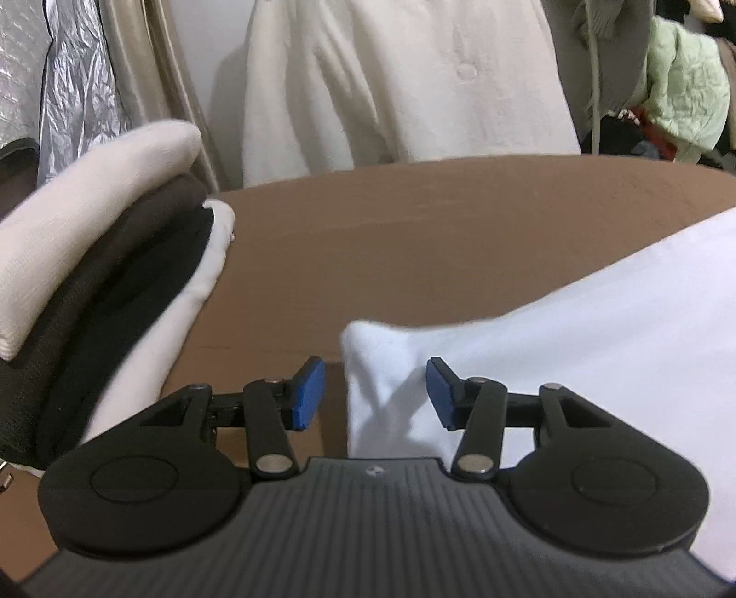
> From the camera's point of view, which is nearer: the surface at x=316, y=160 or the surface at x=169, y=285?
Pretty sure it's the surface at x=169, y=285.
> From the camera's point of view, which is nearer: the surface at x=467, y=245 or the surface at x=388, y=105?
Pretty sure it's the surface at x=467, y=245.
> From the camera's point of view, which is nearer: the surface at x=428, y=136 or the surface at x=248, y=230?
Pretty sure it's the surface at x=248, y=230.
> Give me the depth of the surface at x=402, y=107. Use mm.
That's 596mm.
> What's the length of the vector from the surface at x=169, y=285 to the surface at x=428, y=136? Use mm.
I'd say 551mm.
